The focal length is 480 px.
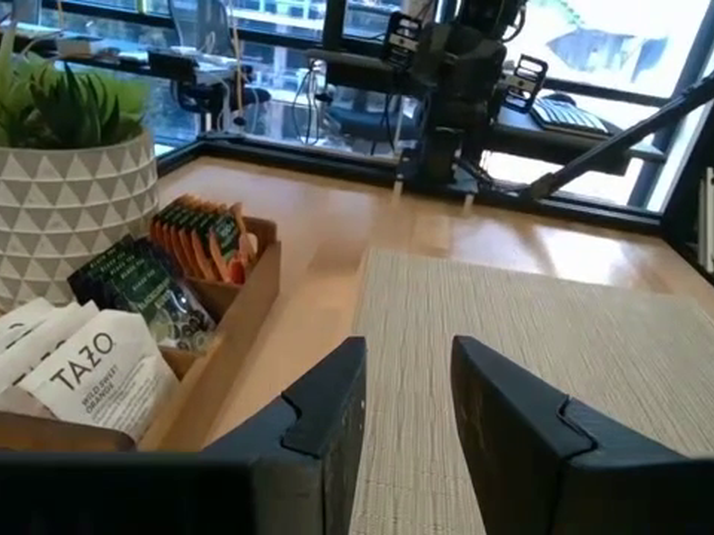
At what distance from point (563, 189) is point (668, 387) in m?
0.482

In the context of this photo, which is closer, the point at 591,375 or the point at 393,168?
the point at 591,375

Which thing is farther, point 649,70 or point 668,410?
point 649,70

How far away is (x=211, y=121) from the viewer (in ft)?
7.366

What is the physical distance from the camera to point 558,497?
0.061 metres

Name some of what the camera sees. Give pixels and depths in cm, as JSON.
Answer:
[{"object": "tray", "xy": [243, 321], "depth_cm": 32.3}, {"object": "mat", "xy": [558, 342], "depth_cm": 41.3}, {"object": "white packets", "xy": [67, 370], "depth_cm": 19.9}]

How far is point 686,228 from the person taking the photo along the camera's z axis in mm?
698

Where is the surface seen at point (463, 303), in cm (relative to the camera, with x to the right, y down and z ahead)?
(10.0, 3.5, 45.1)

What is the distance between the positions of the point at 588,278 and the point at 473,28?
30.9 centimetres

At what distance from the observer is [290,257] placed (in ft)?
1.608

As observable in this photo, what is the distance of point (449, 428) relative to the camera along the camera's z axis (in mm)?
306

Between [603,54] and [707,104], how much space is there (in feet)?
9.273

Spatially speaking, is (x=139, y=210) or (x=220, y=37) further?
(x=220, y=37)

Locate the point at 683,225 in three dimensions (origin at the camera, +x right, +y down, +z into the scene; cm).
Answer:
(48.7, -6.3, 70.1)

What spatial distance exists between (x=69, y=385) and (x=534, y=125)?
3.624ft

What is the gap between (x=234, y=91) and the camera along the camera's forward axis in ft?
7.389

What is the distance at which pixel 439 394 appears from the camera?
1.092 feet

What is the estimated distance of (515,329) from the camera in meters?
0.423
